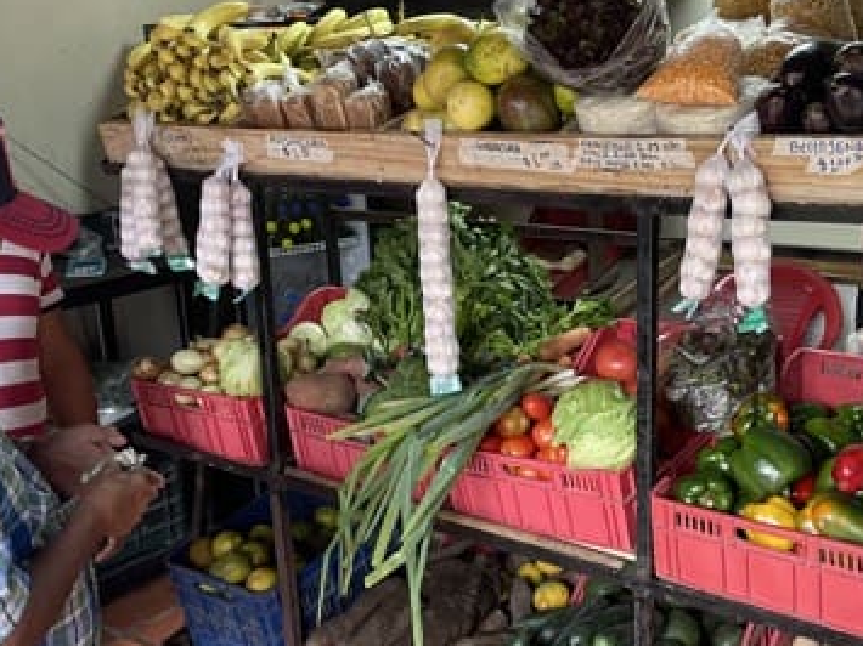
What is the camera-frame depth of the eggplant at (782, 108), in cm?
188.4
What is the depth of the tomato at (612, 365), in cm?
263.3
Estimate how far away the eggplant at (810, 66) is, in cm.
190.4
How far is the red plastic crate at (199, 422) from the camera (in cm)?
303.5
